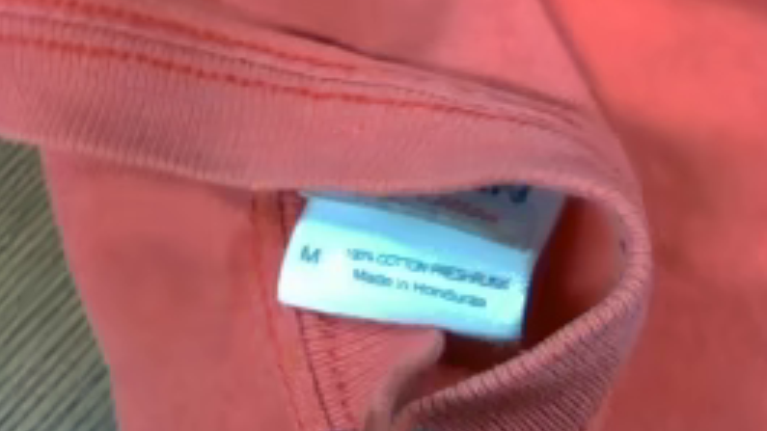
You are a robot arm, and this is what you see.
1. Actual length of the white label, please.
0.032 m.
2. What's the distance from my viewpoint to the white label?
0.125 m.
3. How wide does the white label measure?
0.017 m.
